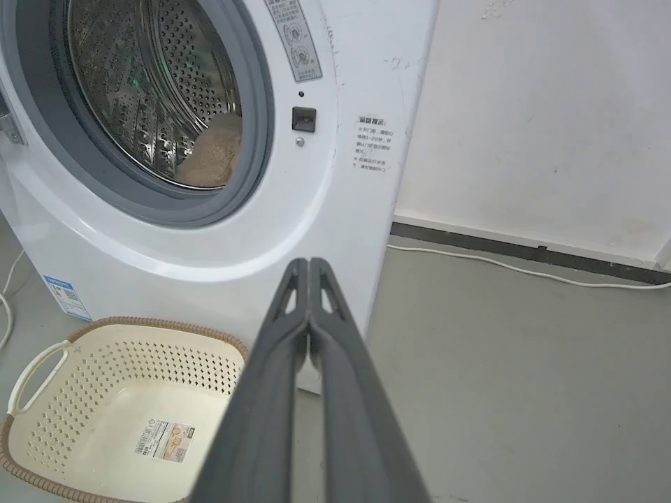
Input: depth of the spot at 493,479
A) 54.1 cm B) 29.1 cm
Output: A) 54.1 cm
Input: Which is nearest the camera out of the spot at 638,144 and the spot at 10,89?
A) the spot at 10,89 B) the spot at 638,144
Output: A) the spot at 10,89
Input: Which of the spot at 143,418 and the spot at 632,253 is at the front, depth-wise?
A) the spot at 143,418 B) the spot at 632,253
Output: A) the spot at 143,418
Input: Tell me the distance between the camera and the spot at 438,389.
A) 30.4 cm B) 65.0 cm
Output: B) 65.0 cm
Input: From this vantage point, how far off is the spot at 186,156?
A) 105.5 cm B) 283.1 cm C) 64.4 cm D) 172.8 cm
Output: C) 64.4 cm
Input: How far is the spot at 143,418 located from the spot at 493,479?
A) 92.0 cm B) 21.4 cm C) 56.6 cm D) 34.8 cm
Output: C) 56.6 cm
